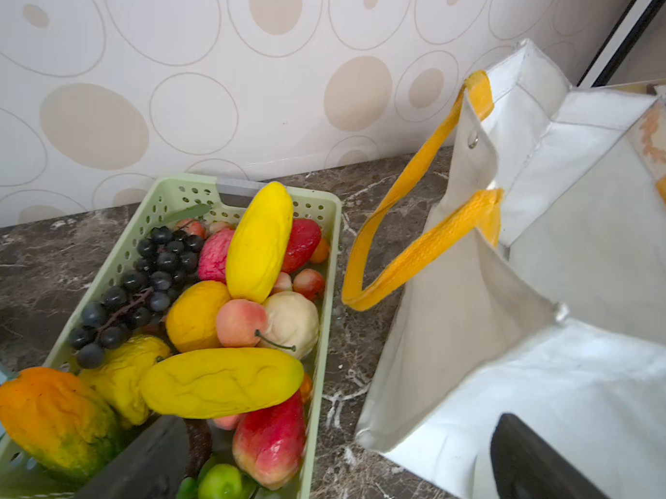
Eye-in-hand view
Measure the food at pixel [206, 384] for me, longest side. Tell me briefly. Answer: My estimate is 4.8 inches.
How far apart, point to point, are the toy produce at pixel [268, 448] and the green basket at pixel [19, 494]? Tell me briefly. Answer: Estimated: 6.2 inches.
